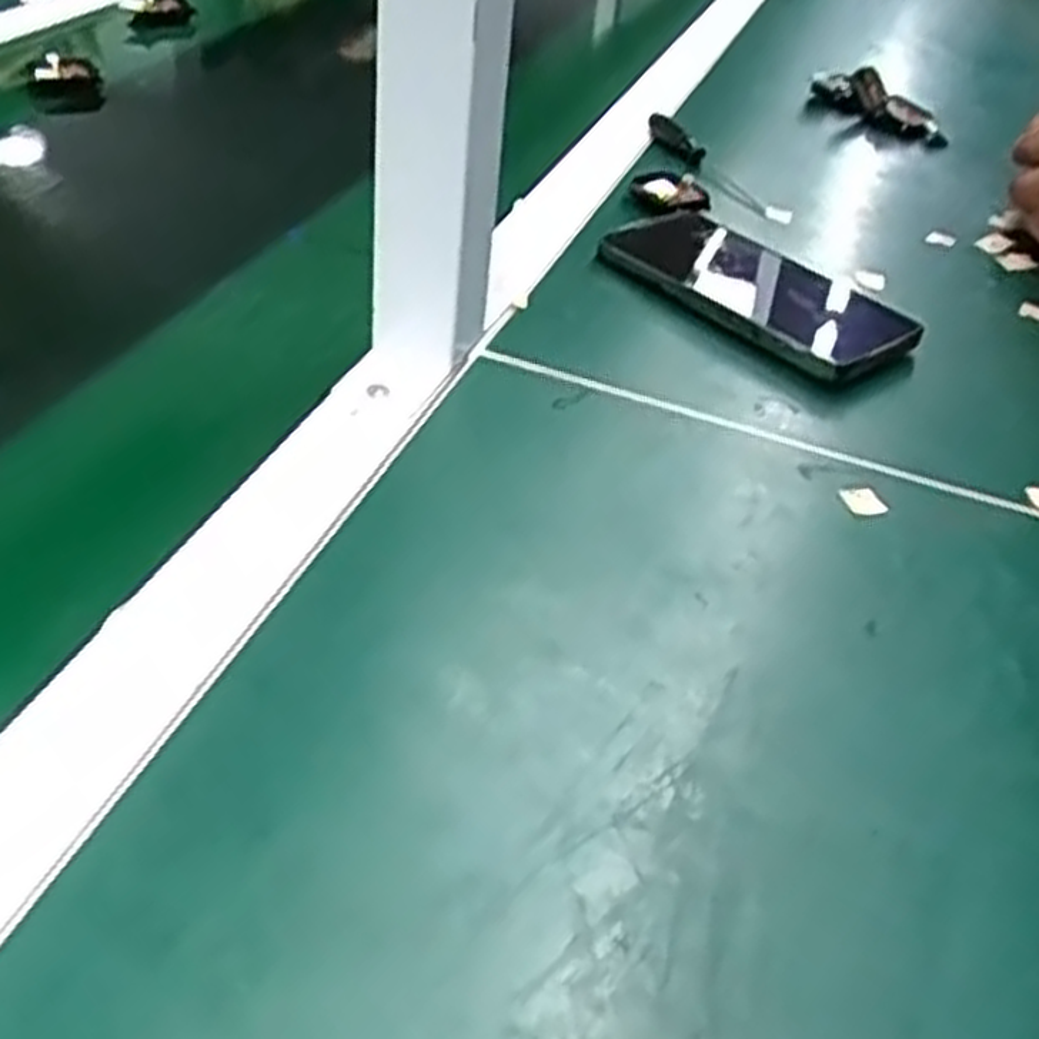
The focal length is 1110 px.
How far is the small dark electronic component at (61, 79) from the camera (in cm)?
73.3
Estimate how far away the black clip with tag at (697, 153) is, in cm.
70.8
